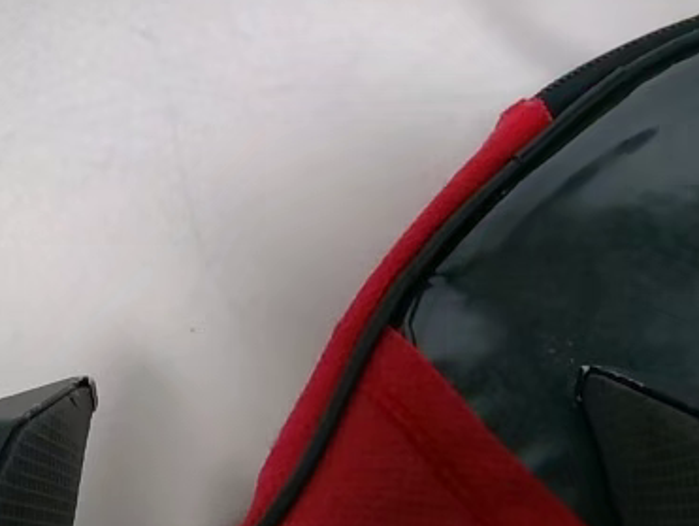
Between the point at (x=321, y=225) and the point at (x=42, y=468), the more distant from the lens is the point at (x=321, y=225).
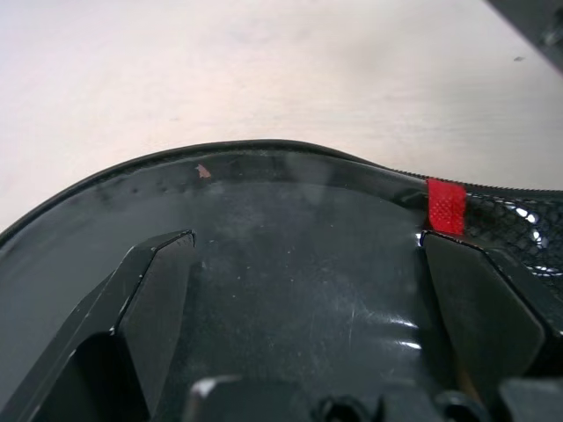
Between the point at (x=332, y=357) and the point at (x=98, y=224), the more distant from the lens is the point at (x=98, y=224).
